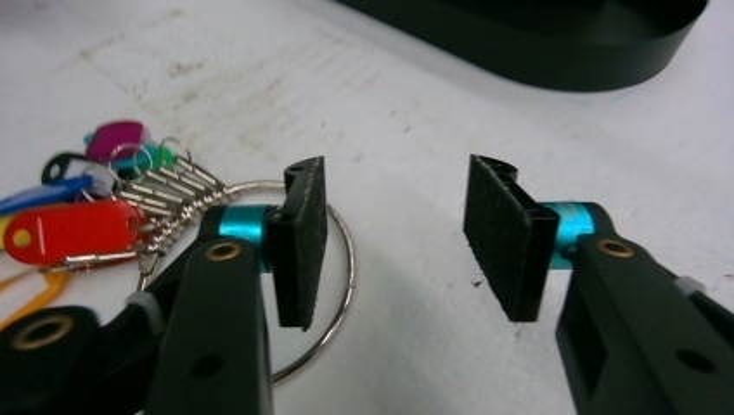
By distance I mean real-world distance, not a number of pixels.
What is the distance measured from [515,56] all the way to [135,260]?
0.211 meters

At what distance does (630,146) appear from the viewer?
18.5cm

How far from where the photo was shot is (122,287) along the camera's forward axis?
5.79 inches

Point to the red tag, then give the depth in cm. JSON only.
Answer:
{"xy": [73, 230], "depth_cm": 14.5}

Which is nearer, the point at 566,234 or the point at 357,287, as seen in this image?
the point at 566,234

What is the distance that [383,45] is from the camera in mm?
241

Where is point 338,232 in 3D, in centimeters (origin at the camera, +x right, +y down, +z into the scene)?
(-1.2, 1.1, 16.0)

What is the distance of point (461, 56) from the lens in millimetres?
228

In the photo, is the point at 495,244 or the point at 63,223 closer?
the point at 495,244

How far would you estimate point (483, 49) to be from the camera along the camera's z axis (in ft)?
0.702

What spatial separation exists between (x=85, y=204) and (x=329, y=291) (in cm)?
10.3

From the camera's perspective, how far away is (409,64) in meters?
0.229

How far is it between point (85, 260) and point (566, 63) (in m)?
0.240

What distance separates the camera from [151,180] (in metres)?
0.167

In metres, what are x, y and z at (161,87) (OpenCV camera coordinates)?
(-0.122, -0.071, 0.223)

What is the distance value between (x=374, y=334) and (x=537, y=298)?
0.216 feet

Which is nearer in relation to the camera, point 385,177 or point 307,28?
point 385,177

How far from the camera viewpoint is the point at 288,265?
0.266 ft
